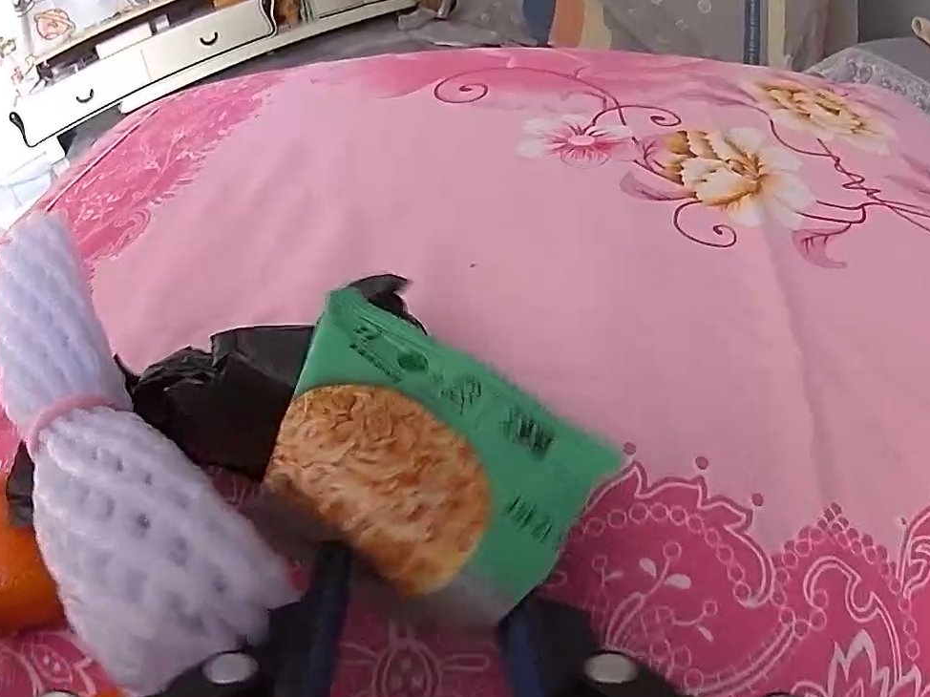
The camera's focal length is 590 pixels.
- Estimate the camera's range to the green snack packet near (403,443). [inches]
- approx. 4.2 inches
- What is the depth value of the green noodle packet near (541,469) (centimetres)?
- approx. 10.5 centimetres
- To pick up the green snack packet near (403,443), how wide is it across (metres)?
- approx. 0.042 metres
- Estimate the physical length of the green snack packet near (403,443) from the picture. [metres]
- approx. 0.059 metres
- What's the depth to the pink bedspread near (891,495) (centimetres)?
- approx. 13.0 centimetres
